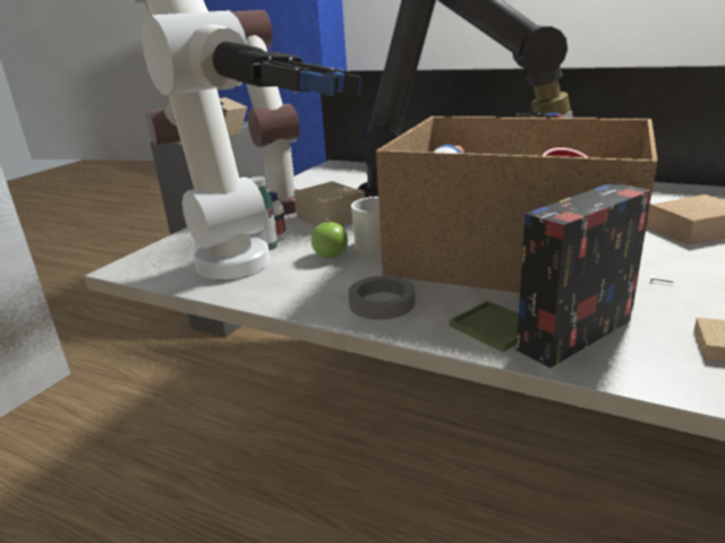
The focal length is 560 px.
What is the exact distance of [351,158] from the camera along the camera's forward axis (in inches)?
68.80

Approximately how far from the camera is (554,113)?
1.207m

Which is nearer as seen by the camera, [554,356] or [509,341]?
[554,356]

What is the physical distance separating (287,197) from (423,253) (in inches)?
19.65

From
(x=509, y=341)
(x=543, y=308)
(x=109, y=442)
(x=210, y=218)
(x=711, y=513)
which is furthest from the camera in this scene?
(x=109, y=442)

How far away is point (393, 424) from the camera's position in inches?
64.39

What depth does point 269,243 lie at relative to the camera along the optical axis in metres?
1.119

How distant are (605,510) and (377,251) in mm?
844

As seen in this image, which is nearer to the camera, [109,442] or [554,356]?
[554,356]

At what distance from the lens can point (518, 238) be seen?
862mm

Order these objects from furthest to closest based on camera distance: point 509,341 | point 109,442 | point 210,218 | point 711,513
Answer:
point 109,442, point 711,513, point 210,218, point 509,341

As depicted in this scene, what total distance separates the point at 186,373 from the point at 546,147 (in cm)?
141.6

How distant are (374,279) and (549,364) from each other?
1.047ft

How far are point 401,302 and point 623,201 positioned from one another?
0.331 meters

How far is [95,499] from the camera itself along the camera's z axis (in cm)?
144.5

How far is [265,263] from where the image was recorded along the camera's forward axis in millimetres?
1044

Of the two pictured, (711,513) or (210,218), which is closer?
(210,218)

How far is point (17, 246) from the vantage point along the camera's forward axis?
174.0cm

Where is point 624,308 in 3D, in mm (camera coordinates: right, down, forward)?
(362, 51, 777)

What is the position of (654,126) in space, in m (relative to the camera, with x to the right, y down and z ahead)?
(0.688, -0.344, 1.330)

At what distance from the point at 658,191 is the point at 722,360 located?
71.9 centimetres

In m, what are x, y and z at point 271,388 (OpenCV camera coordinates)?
(-0.296, 0.381, 1.831)

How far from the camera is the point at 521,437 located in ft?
5.108
